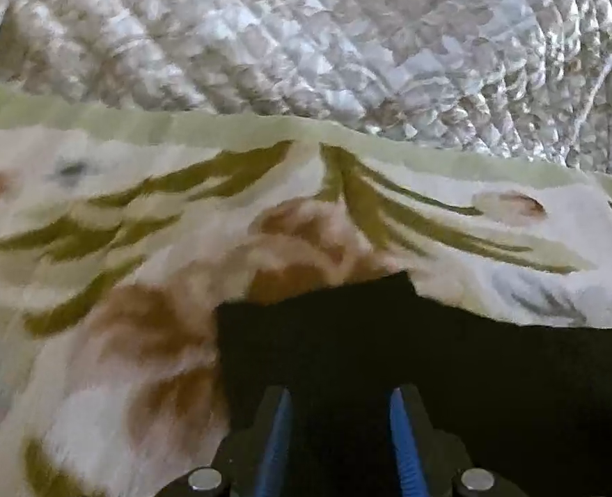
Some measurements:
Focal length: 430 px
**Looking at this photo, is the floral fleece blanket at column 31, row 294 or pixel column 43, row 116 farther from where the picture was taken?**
I think pixel column 43, row 116.

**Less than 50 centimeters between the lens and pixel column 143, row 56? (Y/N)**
Y

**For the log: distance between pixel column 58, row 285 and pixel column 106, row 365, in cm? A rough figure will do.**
Close to 6 centimeters.

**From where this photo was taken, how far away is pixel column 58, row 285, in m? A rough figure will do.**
Close to 0.21 meters.

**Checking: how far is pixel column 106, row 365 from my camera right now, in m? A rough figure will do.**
Depth: 0.18 meters.

